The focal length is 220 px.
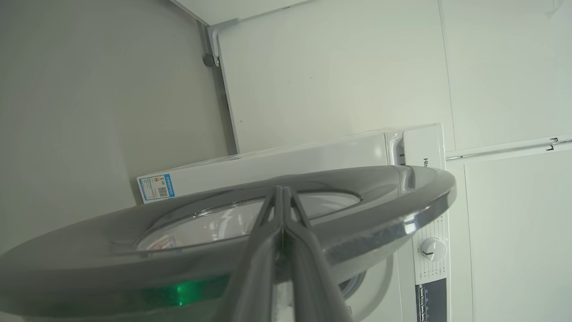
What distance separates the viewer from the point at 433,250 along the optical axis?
0.412 metres

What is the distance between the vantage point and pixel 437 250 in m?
0.411

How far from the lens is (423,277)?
422mm
